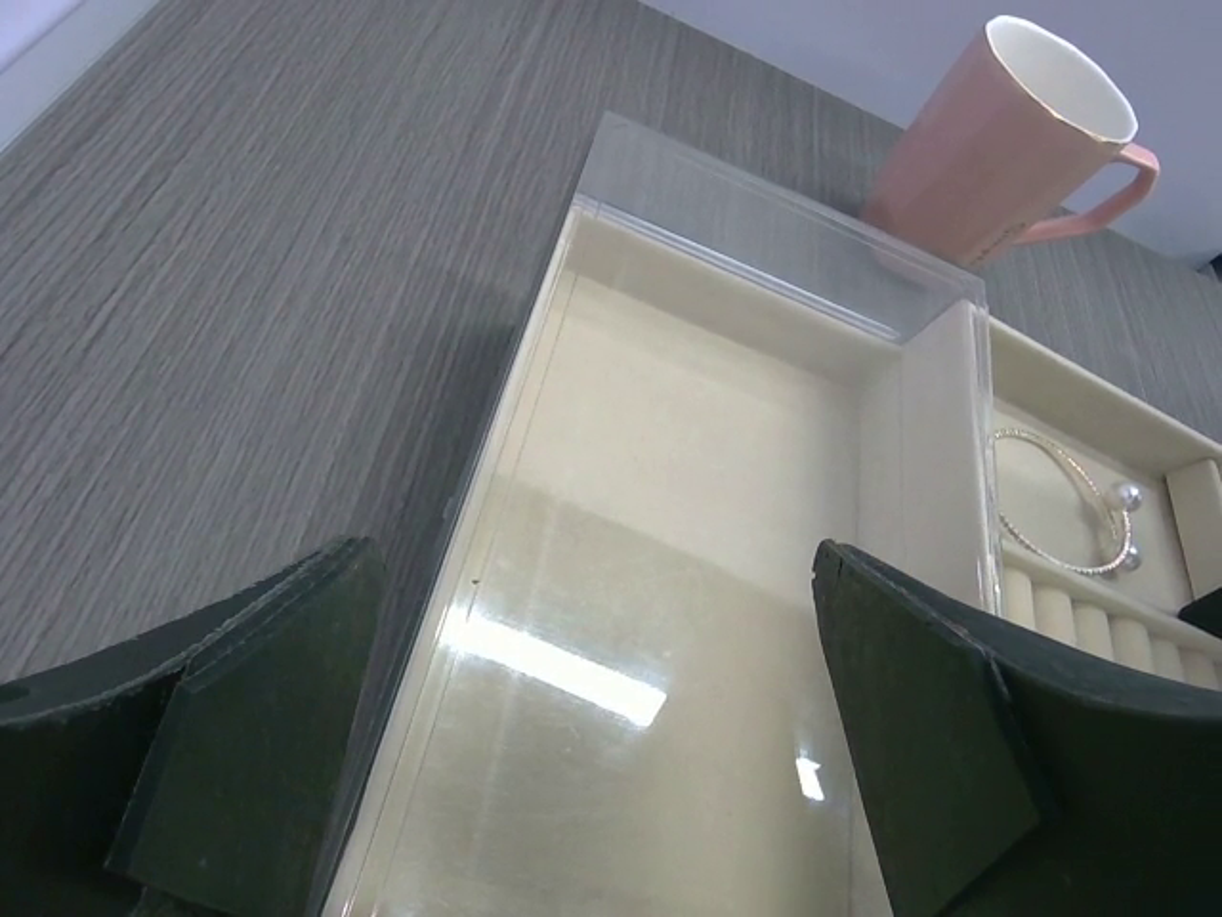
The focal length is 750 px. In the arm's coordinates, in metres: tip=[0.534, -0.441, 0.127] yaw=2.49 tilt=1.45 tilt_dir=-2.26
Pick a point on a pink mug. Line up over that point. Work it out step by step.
Pink mug: at (1024, 119)
Spot straight below the gripper: (500, 690)
Gap right in the picture ≈ 0.188 m
Gap up in the picture ≈ 0.227 m
Picture right, in the arm's axes = (cos(yaw), sin(yaw)) = (cos(2.49), sin(2.49)) = (-0.795, 0.606)
Picture up, in the arm's axes = (-sin(yaw), cos(yaw)) = (-0.606, -0.795)
Move = gap right × picture right + gap up × picture up = 0.188 × (-0.795, 0.606) + 0.227 × (-0.606, -0.795) = (-0.287, -0.067) m
New position = tip + move = (0.534, -0.441) + (-0.287, -0.067) = (0.247, -0.508) m
Distance to move = √((-0.287)² + (-0.067)²) = 0.295 m
Lined up already (within 0.02 m)? 0.295 ≥ 0.02, so no
